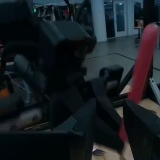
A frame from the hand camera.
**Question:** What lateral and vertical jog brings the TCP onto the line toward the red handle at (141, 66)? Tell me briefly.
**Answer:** It needs 0.8 inches right and 1.2 inches up.

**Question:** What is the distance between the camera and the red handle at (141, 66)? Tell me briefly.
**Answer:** About 4.0 inches.

